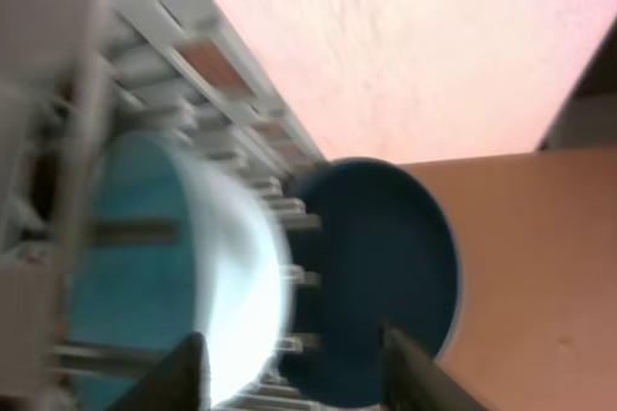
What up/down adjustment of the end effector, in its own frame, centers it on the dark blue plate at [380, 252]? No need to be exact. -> You'd move 10cm down.
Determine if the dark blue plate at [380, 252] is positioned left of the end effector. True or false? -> False.
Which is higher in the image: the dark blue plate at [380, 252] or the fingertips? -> In the image, the dark blue plate at [380, 252] appears higher than the fingertips.
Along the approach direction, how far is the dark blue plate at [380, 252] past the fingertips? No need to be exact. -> 23cm along the approach axis.
